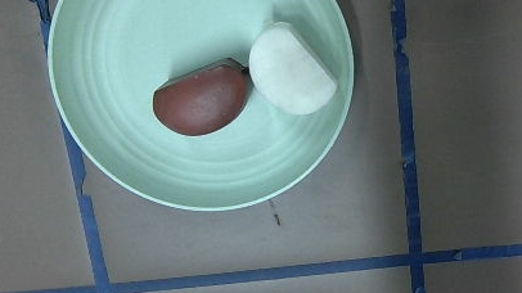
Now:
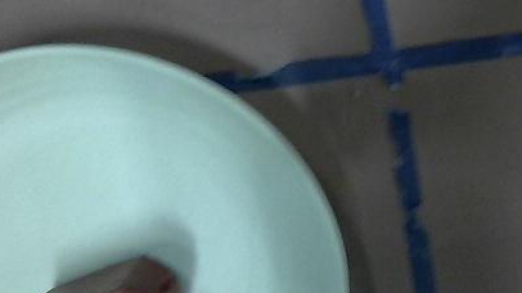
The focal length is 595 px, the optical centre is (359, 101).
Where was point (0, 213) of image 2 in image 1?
[139, 25]
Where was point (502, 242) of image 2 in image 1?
[455, 65]
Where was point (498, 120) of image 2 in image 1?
out of view
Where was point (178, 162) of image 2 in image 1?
out of view
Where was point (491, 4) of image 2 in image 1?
out of view
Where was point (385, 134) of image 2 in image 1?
out of view
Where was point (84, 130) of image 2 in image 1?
out of view
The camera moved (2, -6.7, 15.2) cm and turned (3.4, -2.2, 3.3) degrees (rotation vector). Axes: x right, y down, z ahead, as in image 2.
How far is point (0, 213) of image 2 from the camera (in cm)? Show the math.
Same point in image 1: (139, 25)
Lens distortion: small
With the camera's turn undone = (139, 25) rotated by (-3.4, 2.2, -3.3) degrees = (163, 73)
Shift in x = 163 − 0 = 163 px
Pixels from centre = 163 − 359 = -196 px
Depth = (focal length × move right − pixels from centre × move ahead) / shift = (595 × 2 − (-196) × 15.2) / 163 = (1190 − (-2979.2)) / 163 = 4169.2 / 163 = 25.6 cm
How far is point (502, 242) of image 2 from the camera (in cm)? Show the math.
Same point in image 1: (455, 65)
Lens distortion: small
With the camera's turn undone = (455, 65) rotated by (-3.4, 2.2, -3.3) degrees = (477, 94)
Shift in y = 94 − 242 = -148 px
Pixels from centre = 94 − 101 = -7 px
Depth = (focal length × move down − pixels from centre × move ahead) / shift = (595 × (-6.7) − (-7) × 15.2) / (-148) = (-3986.5 − (-106.4)) / (-148) = -3880.1 / (-148) = 26.2 cm
